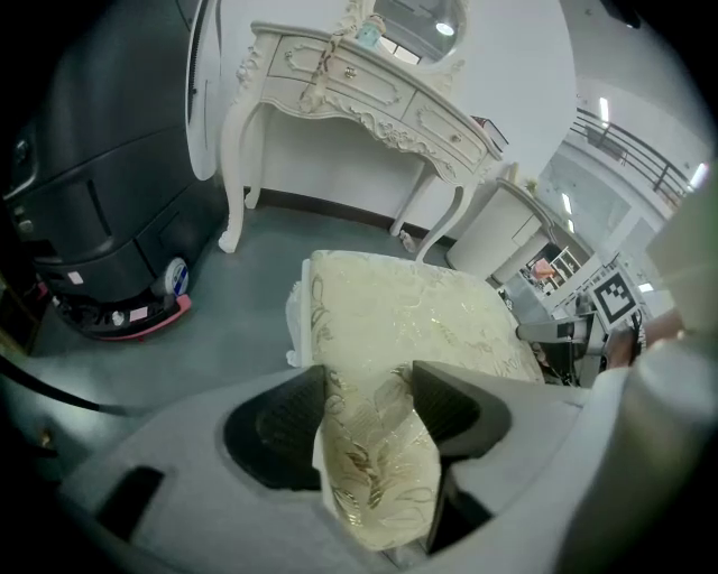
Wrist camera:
Operator: Which is the more distant of pixel column 466, row 257 and pixel column 285, row 290?
Robot: pixel column 466, row 257
Operator: Identify the one closer to the camera: pixel column 281, row 169 or pixel column 505, row 301.
Robot: pixel column 281, row 169
Operator: What's the depth of pixel column 357, row 211 in this frame (inches)?
Robot: around 42.1 inches
Operator: depth of pixel column 268, row 355
Report lengths in inches.
Robot: around 17.1 inches
Operator: How far does pixel column 458, row 179 lie from the point of view of this shot (inches)?
Robot: around 22.6 inches
Operator: how far apart pixel column 268, row 355 and pixel column 505, row 301
Report lengths in inches.
Robot: around 64.1 inches
Operator: Measure how far pixel column 285, row 290 and pixel column 281, row 169 are from each other. Report lengths in inches.
Robot: around 26.4 inches
